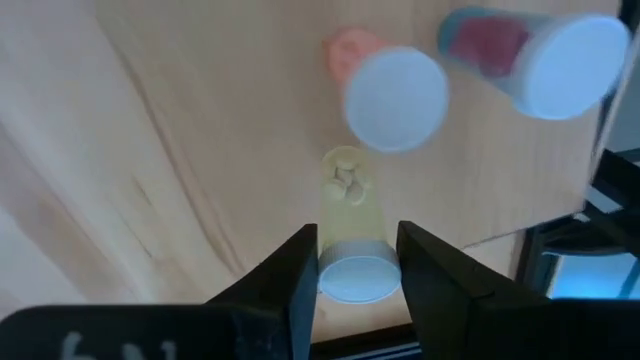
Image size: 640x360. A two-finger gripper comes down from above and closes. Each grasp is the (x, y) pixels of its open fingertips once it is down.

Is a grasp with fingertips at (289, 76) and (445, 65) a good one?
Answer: Yes

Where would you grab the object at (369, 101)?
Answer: [[315, 117], [431, 16]]

